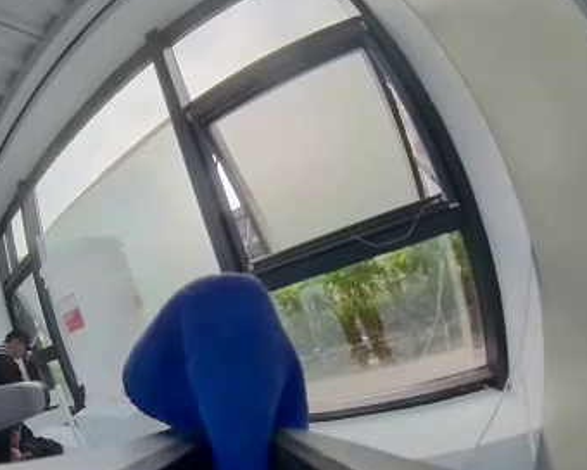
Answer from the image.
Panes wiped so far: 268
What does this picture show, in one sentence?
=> It shows a wide-angle view of a blue cloth at the gripper in a room with dark-framed windows.
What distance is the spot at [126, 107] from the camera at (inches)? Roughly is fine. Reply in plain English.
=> It's roughly 52 inches from the lens.
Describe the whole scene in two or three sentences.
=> A blue cloth is held up in front of large dark-framed windows, one of which is tilted open. Green plants can be seen outside through the lower pane. At the left edge, part of a person in dark clothing is visible.
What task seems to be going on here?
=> Probably wiping a window.
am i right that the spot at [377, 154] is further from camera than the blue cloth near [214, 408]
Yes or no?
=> Yes
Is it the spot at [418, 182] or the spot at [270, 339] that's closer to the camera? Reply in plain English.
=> the spot at [270, 339]
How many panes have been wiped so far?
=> So far, 268 panes have been wiped.
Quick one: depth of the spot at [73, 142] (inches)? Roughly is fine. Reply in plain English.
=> The depth is 55 inches.
